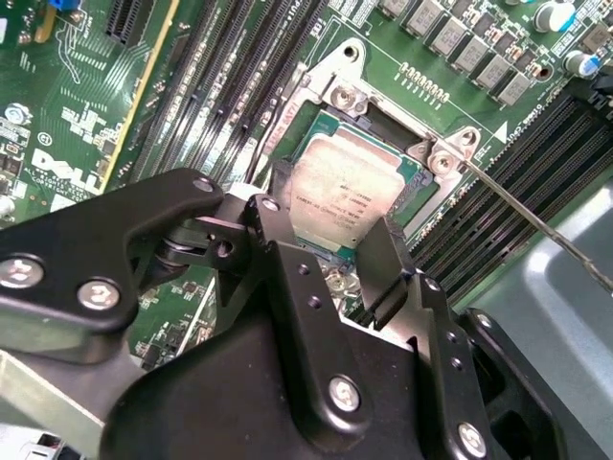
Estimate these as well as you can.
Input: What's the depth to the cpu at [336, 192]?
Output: The camera is separated from the cpu at [336, 192] by 14.9 centimeters.
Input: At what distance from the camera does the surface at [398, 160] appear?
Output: In this image, the depth of the surface at [398, 160] is roughly 14.5 centimeters.
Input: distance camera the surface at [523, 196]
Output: In this image, the depth of the surface at [523, 196] is roughly 15.7 centimeters.
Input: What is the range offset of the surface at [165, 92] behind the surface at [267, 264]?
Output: The distance from the camera to the surface at [165, 92] minus the distance to the surface at [267, 264] comes out to 3.8 centimeters.
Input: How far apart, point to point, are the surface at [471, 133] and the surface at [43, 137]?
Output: The surface at [43, 137] lies at a distance from the surface at [471, 133] of about 16.5 centimeters.
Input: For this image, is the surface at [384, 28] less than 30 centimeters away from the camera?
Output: Yes
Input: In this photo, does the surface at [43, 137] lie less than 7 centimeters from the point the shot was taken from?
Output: No
